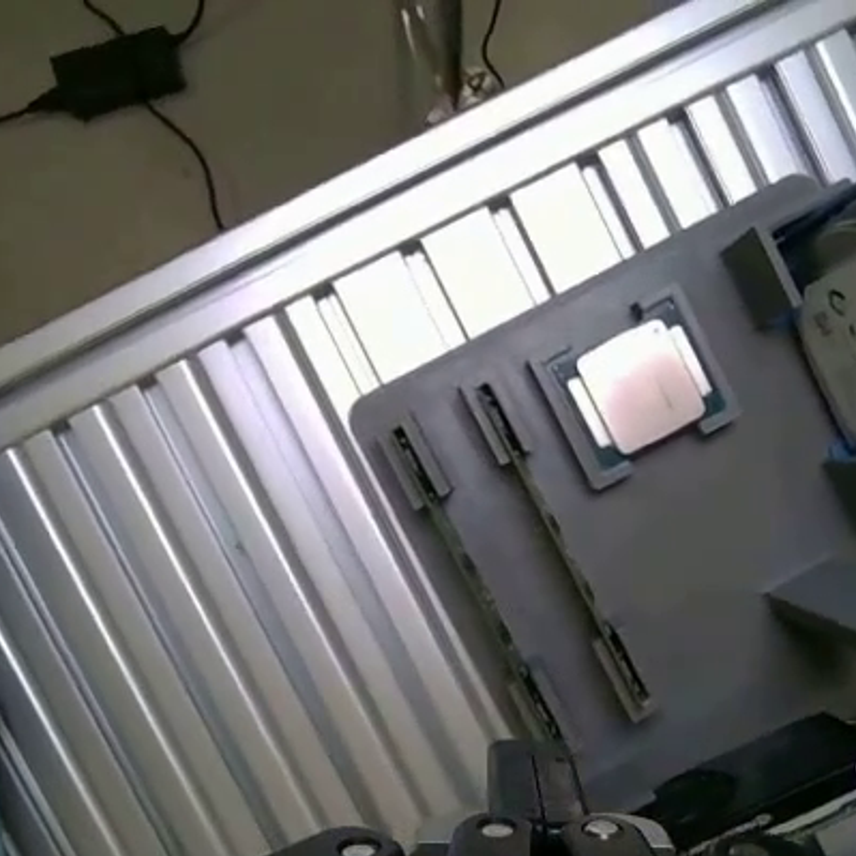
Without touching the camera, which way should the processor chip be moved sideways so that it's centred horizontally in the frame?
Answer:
left
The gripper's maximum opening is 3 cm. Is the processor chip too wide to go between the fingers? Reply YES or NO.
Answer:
YES
